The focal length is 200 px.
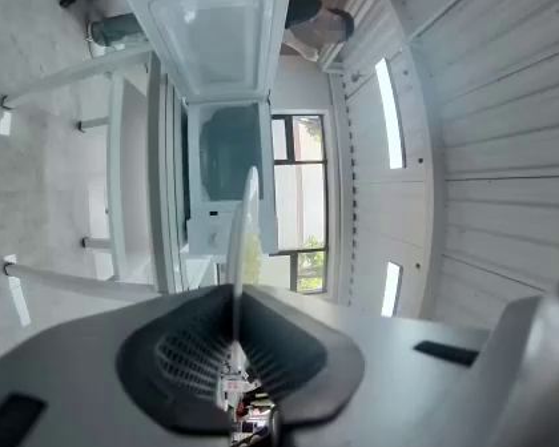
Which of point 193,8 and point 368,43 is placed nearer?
point 193,8

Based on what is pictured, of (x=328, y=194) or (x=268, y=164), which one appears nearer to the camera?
(x=268, y=164)

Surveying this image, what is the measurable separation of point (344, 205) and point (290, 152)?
1.200 meters

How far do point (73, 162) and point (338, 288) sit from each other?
12.383 feet

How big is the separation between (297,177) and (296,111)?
1.080 m

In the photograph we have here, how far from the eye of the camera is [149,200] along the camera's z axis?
13.54 inches

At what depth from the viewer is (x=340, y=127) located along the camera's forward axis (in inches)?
116.25

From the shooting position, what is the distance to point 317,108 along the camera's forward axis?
9.588ft

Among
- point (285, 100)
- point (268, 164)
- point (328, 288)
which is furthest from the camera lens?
point (328, 288)

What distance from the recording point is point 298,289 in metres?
3.669

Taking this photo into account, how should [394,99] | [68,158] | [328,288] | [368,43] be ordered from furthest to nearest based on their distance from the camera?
[328,288], [368,43], [394,99], [68,158]

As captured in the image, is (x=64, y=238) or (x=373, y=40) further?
(x=373, y=40)

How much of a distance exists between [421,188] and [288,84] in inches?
94.39

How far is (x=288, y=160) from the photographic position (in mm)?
3194

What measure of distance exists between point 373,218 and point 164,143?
288.2 cm

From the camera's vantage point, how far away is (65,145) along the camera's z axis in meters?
0.537

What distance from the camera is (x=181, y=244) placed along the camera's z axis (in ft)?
1.414

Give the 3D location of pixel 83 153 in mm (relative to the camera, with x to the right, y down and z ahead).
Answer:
(-958, -315, 653)

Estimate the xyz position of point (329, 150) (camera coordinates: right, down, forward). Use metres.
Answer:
(0.847, -1.157, 3.180)

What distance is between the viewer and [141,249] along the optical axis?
1.634 feet

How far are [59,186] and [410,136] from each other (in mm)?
2796

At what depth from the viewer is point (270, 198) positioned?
0.474 meters

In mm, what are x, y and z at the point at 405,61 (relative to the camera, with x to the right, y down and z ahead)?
(1403, -1559, 1575)
